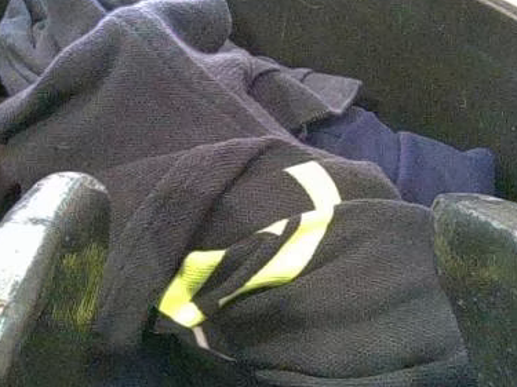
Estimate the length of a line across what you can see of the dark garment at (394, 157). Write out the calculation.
Real span ≈ 7.9 cm
Edges: (308, 130), (493, 189)
Span in the image = √((493 - 308)² + (189 - 130)²) = 194 px
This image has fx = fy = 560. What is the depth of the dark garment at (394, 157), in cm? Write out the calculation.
Depth = focal length · real span / span in the image = 560 · 7.9 / 194 = 22.8 cm
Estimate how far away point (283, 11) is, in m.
0.268
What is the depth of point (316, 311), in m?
0.148
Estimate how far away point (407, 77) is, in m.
0.262
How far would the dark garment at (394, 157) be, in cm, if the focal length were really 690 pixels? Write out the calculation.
Depth = focal length · real span / span in the image = 690 · 7.9 / 194 = 28.1 cm
